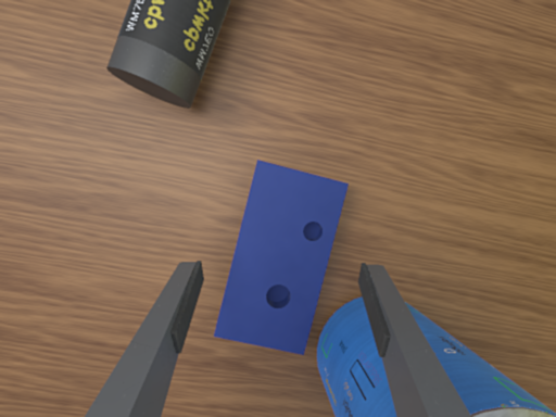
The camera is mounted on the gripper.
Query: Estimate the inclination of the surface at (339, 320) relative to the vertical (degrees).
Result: 0 degrees
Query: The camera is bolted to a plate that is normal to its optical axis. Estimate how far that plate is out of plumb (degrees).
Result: 84 degrees
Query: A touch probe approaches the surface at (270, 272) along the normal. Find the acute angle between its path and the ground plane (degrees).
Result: 90 degrees
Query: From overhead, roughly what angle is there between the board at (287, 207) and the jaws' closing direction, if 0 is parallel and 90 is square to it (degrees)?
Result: 76 degrees
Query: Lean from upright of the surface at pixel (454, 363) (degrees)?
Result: 0 degrees
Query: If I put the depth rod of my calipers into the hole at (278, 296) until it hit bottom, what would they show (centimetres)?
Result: 1 centimetre
